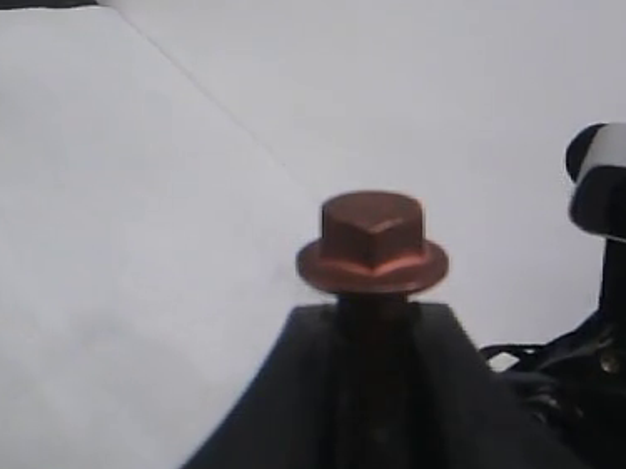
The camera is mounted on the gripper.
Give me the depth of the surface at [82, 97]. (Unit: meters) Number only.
0.638
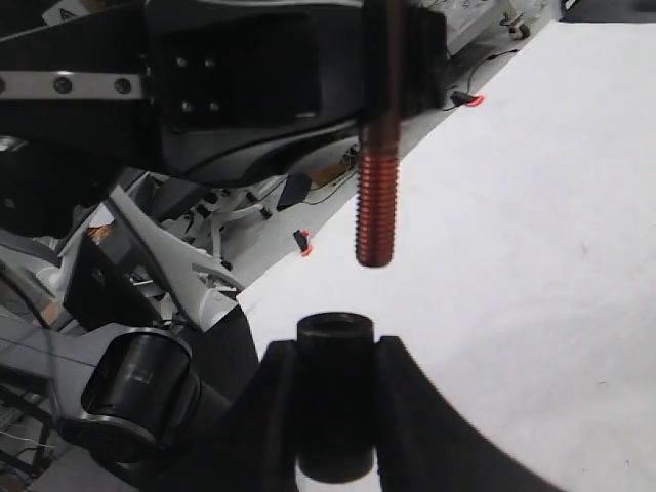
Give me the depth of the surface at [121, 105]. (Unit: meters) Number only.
0.164
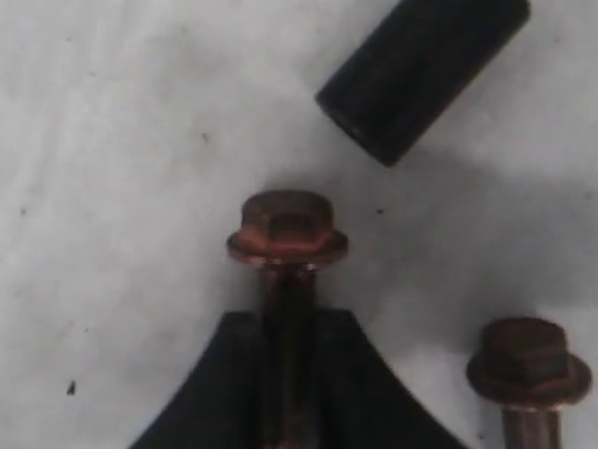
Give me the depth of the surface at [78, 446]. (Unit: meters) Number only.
0.134
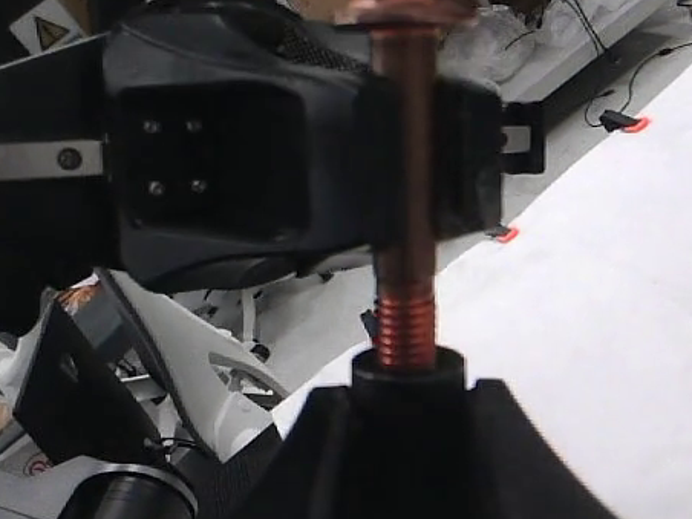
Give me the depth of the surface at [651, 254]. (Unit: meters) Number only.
0.532
